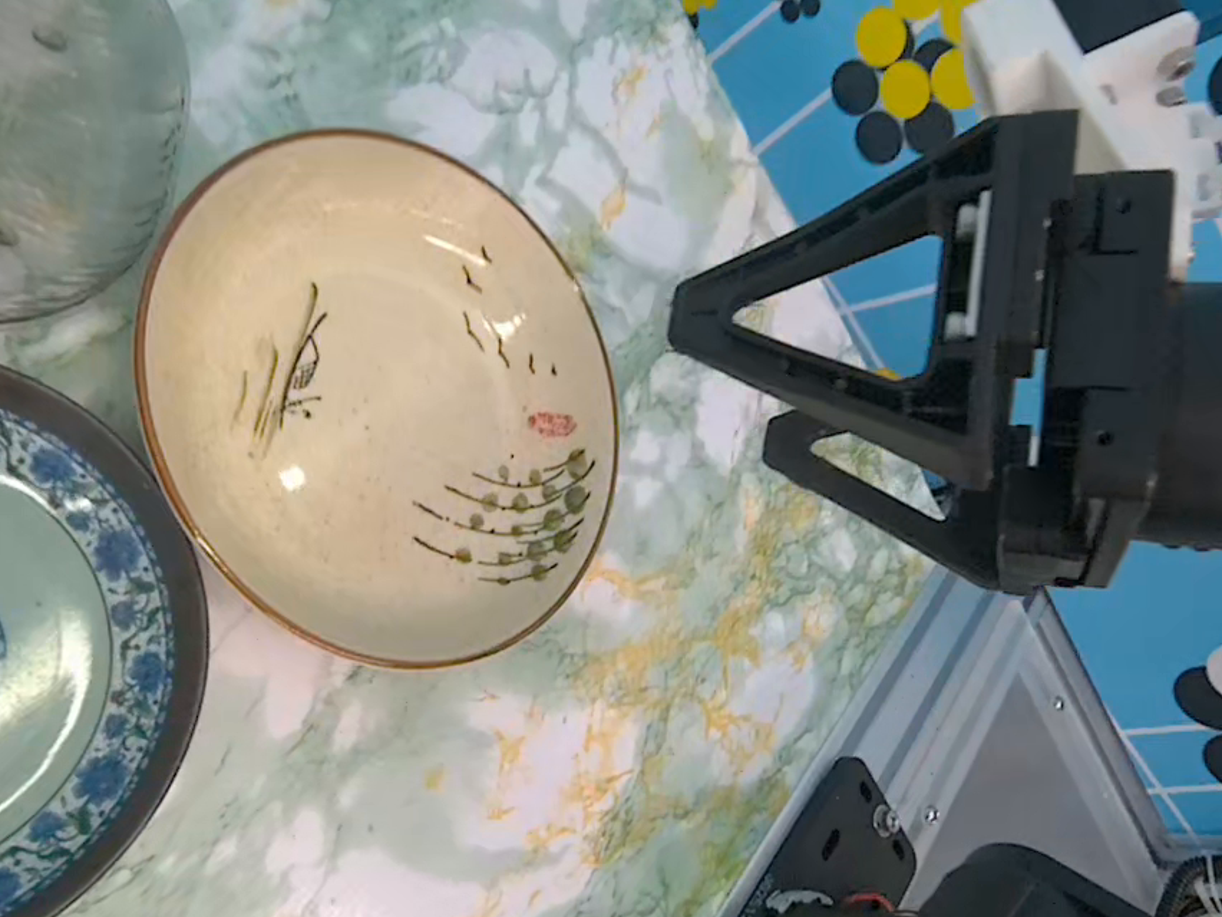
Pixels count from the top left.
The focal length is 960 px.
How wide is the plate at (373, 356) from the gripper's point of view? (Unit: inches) around 6.6 in
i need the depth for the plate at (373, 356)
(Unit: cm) around 35.6 cm
